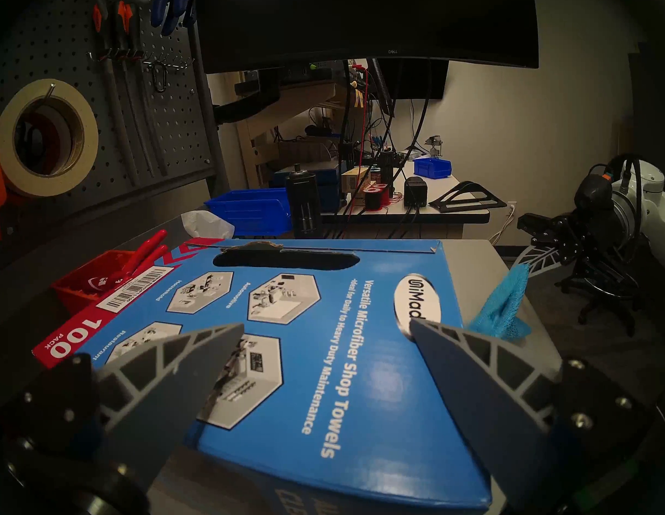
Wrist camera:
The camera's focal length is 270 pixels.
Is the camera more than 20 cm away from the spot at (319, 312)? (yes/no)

No

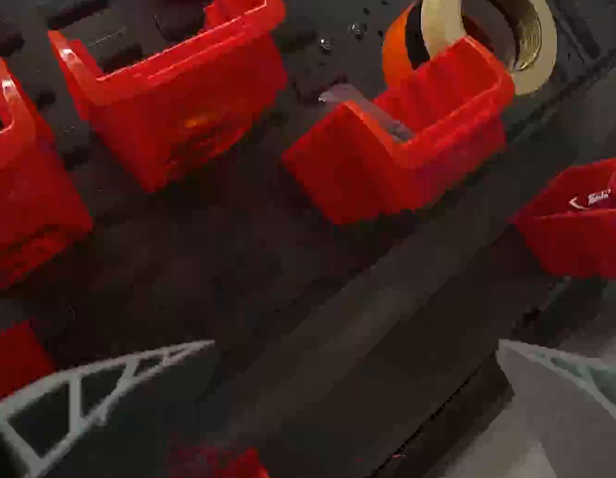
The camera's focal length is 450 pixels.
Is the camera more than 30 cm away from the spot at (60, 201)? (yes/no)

No

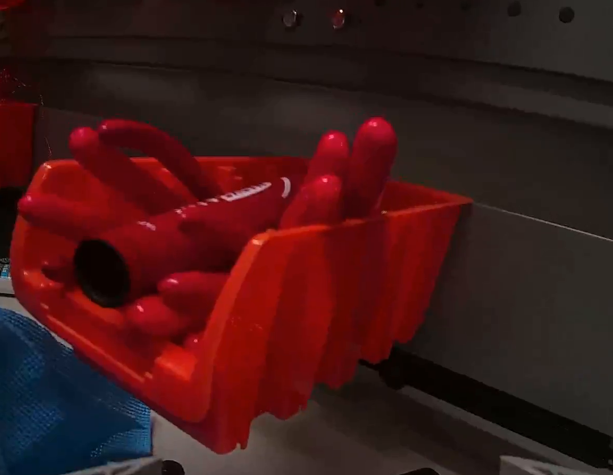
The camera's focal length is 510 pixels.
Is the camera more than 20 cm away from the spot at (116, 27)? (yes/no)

Yes

